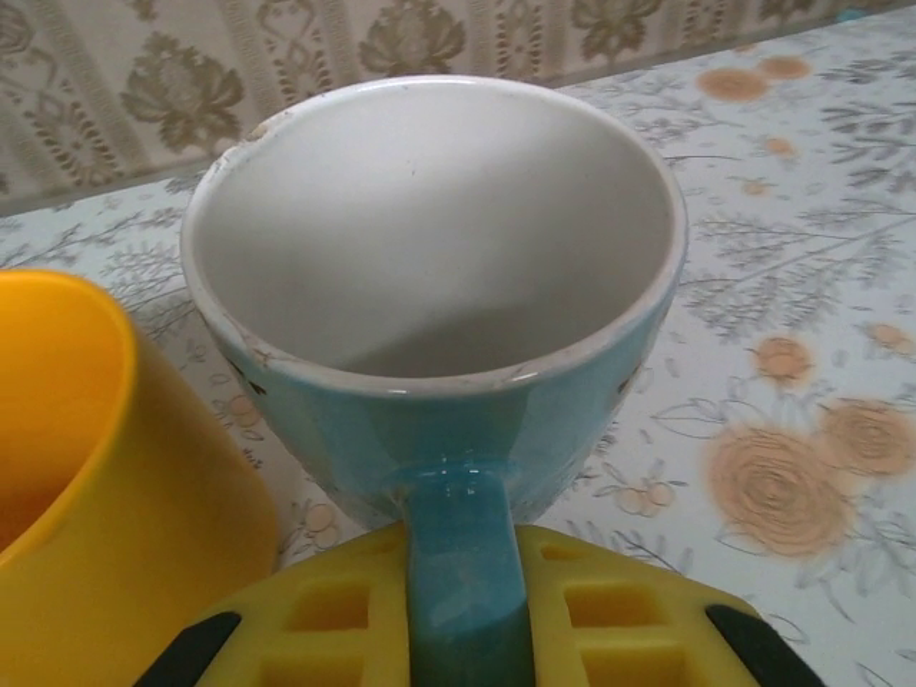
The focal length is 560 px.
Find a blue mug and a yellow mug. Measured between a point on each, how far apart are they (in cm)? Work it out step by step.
Blue mug: pixel (434, 264), depth ≈ 14.1 cm
Yellow mug: pixel (138, 518), depth ≈ 10.7 cm
Offset in the image plane ≈ 7.8 cm
Depth offset = 14.1 − 10.7 = 3.4 cm
Total distance = √(offset in the image plane² + depth offset²) = √(7.8² + 3.4²) = 8.5 cm
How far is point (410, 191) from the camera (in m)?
0.13
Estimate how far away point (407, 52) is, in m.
0.35
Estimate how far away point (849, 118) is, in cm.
31.1
